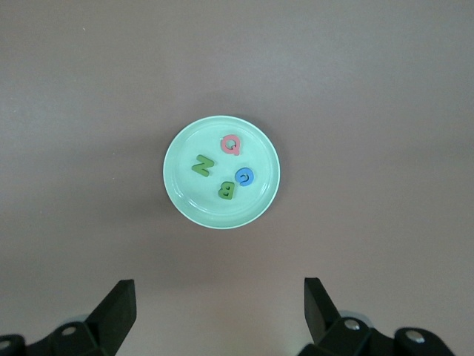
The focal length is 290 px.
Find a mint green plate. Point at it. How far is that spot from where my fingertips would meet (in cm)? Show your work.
Where the fingertips would meet: at (219, 283), depth ≈ 16.4 cm
Mint green plate: at (218, 198), depth ≈ 51.9 cm
Ahead = object depth - fingertip depth = 51.9 - 16.4 = 35.5 cm
Right of the fingertips ≈ -2.6 cm
Down from the fingertips ≈ -2.5 cm
Total distance = sqrt(ahead^2 + right^2 + down^2) = sqrt(35.5^2 + (-2.6)^2 + (-2.5)^2) = 35.7 cm
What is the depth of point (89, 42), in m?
0.45
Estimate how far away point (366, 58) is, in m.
0.46
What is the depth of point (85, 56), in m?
0.46
